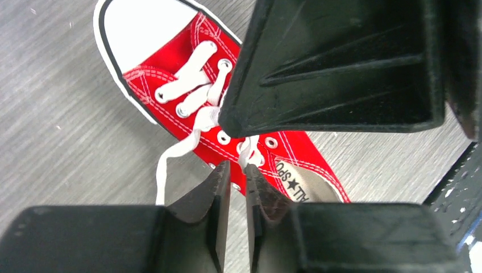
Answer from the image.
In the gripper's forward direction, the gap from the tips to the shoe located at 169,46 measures 6.6 cm.
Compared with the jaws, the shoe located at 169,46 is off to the left.
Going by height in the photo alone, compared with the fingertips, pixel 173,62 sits higher.
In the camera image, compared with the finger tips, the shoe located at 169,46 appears higher.
